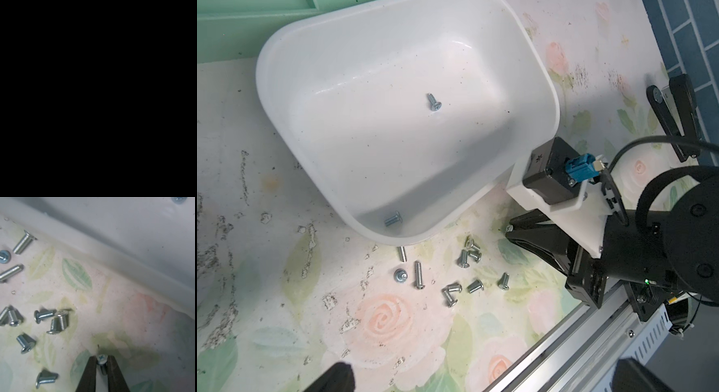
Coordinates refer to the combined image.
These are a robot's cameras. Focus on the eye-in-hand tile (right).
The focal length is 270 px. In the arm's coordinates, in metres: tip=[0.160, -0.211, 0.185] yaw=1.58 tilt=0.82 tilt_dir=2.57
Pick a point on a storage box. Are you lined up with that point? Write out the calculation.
Storage box: at (543, 86)
Where the gripper would land if lowered vertically: (385, 301)
Offset right in the image ≈ 0.133 m
Offset up in the image ≈ 0.201 m
Image right, in the arm's axes = (cos(yaw), sin(yaw)) = (cos(1.58), sin(1.58)) = (-0.009, 1.000)
Image up, in the arm's axes = (-sin(yaw), cos(yaw)) = (-1.000, -0.009)
Move = offset right × image right + offset up × image up = 0.133 × (-0.009, 1.000) + 0.201 × (-1.000, -0.009) = (-0.202, 0.131) m
Goal = tip + move = (0.160, -0.211) + (-0.202, 0.131) = (-0.042, -0.080) m
Length of the move = √((-0.202)² + 0.131²) = 0.241 m
Lined up (within 0.02 m)? 0.241 ≥ 0.02, so no
